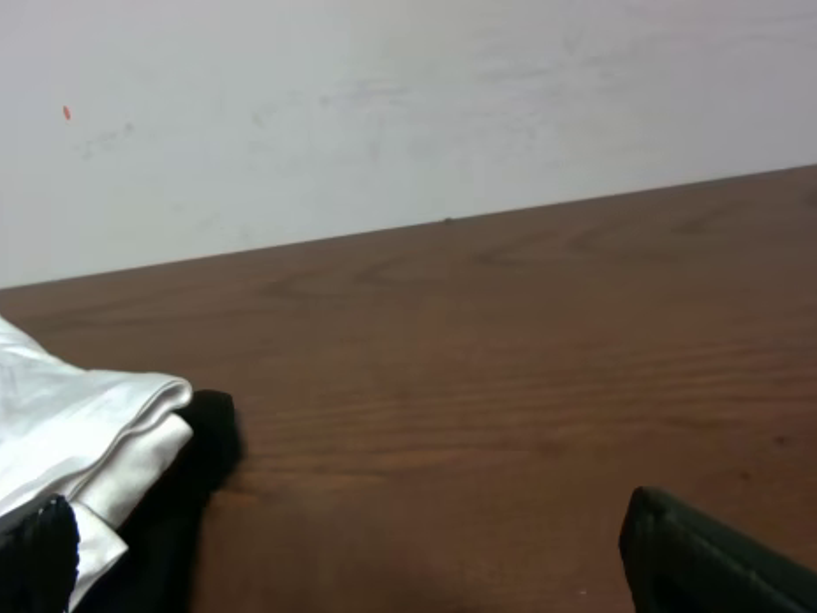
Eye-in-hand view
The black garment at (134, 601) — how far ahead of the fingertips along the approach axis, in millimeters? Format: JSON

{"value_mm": 86}

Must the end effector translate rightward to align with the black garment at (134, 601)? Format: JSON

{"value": false}

